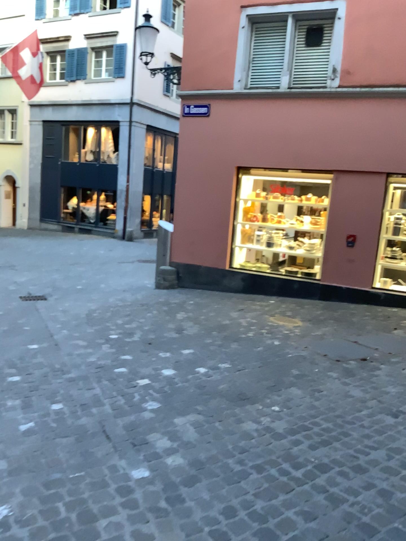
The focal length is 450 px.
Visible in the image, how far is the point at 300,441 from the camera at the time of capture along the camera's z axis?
269cm

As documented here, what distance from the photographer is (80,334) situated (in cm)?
498

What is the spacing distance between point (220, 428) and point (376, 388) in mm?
1415

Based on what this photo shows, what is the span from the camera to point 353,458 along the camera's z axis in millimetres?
2508

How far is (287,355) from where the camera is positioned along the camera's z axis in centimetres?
431

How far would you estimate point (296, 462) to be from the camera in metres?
2.44

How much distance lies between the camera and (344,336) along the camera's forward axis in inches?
192

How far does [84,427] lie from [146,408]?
0.47m

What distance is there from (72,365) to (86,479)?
5.97 feet

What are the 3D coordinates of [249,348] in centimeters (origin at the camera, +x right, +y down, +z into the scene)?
(47, 84, 453)

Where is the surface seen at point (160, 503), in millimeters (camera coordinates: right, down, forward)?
(-189, 1084, 2062)

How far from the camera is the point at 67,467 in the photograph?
2.33 m

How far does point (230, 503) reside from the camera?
81.6 inches

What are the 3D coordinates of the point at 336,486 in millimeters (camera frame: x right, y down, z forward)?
(661, 1093, 2238)

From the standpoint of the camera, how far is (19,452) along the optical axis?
2461 mm

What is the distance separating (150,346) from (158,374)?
2.71 feet

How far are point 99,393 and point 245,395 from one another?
1.08 meters
